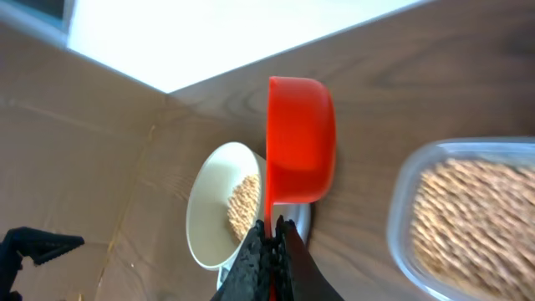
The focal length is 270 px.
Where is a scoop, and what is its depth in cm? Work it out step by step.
Location: (302, 122)
Opposite edges: (266, 156), (334, 158)
Apparent size = √((334 - 266)² + (158 - 156)²) = 68 px
Actual size ≈ 2.5 cm
Distance = focal length · actual size / apparent size = 270 · 2.5 / 68 = 9.9 cm
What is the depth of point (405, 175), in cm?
22.5
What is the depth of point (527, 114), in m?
0.235
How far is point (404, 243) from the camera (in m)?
0.214
